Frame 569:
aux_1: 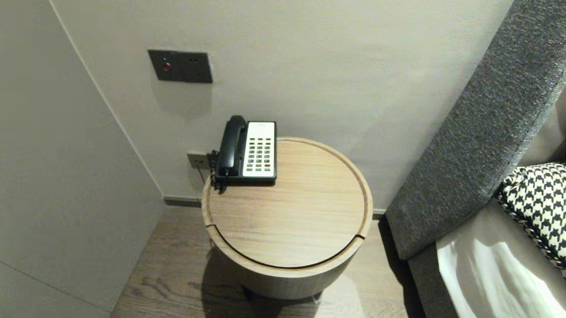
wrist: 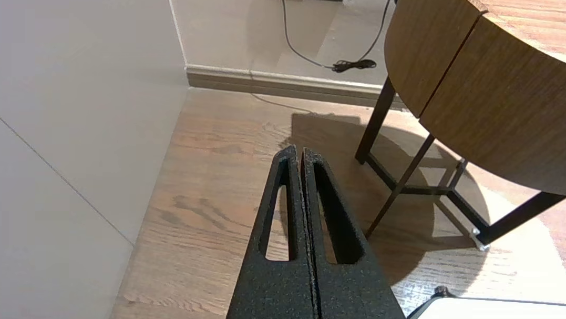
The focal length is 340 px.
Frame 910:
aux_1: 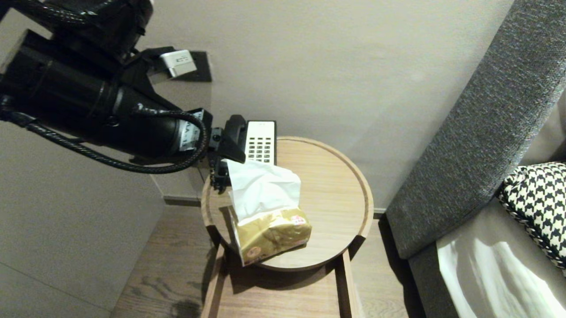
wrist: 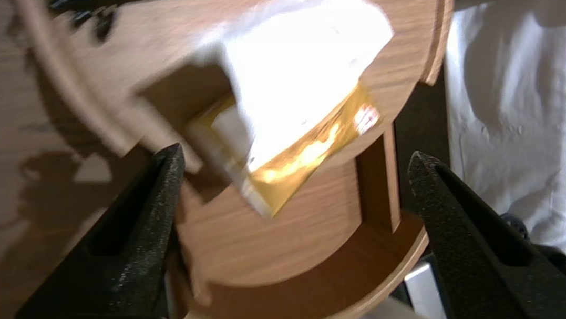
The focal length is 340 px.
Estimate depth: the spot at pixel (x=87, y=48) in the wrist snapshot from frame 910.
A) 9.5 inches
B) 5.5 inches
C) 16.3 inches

A) 9.5 inches

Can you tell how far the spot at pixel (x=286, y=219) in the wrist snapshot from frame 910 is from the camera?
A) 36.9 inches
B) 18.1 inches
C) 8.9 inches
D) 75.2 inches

B) 18.1 inches

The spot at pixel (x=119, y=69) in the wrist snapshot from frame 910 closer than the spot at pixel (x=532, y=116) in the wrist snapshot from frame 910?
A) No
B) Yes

B) Yes

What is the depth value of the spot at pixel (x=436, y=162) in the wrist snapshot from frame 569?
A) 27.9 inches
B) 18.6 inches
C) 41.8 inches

C) 41.8 inches

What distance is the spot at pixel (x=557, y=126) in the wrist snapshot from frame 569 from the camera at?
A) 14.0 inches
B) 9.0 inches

A) 14.0 inches

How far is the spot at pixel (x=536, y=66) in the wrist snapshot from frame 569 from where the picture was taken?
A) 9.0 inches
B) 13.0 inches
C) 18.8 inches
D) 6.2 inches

B) 13.0 inches

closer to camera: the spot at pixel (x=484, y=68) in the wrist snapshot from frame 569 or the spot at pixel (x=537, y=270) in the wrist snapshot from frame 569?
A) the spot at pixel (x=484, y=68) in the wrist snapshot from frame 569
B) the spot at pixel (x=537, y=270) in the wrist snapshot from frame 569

A) the spot at pixel (x=484, y=68) in the wrist snapshot from frame 569

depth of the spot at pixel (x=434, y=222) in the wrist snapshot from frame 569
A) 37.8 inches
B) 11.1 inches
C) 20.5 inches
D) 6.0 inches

A) 37.8 inches

